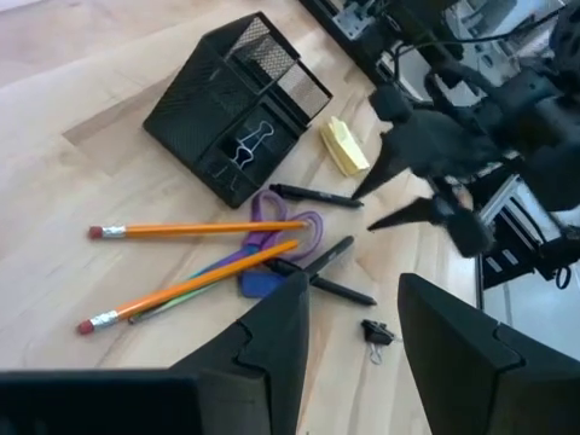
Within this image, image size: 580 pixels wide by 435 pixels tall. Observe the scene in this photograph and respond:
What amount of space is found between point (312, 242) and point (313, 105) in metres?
0.18

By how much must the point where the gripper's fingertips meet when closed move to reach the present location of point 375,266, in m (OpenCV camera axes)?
(0.065, 0.028, 0.271)

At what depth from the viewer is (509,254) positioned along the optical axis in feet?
2.66

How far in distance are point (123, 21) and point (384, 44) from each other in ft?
1.73

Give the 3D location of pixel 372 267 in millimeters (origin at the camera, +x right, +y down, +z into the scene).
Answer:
(81, 49, 377)

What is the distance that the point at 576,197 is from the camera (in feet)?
0.84

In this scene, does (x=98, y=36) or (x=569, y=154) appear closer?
(x=569, y=154)

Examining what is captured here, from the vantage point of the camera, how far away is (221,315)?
10.41 inches

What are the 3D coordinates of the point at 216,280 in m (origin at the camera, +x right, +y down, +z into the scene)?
(-0.050, 0.043, 0.272)

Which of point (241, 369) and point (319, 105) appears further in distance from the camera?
point (319, 105)

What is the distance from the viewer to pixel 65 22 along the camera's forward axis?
0.30 metres

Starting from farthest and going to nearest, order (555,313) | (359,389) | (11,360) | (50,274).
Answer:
(555,313), (359,389), (50,274), (11,360)

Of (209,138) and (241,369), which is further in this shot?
(209,138)

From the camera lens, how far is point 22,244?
219 millimetres

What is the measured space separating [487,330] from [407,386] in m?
0.30

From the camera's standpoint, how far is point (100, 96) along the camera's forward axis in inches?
11.39

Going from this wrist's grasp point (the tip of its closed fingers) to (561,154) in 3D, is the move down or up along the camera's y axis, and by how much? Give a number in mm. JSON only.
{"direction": "up", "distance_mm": 63}

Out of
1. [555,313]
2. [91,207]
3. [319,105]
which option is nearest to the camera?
[91,207]

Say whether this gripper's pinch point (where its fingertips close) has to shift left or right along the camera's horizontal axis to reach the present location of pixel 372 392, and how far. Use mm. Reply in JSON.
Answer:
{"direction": "right", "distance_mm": 48}

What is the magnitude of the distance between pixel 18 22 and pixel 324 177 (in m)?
0.28

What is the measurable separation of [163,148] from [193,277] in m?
0.10

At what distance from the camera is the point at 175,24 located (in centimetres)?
37.5

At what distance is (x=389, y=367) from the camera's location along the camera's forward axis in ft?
1.08

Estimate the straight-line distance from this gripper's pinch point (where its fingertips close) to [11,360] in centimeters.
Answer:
18.0

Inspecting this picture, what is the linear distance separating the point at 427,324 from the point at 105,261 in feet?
0.69

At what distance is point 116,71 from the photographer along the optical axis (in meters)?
0.31

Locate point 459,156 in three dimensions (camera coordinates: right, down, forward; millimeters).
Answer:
(134, -48, 299)
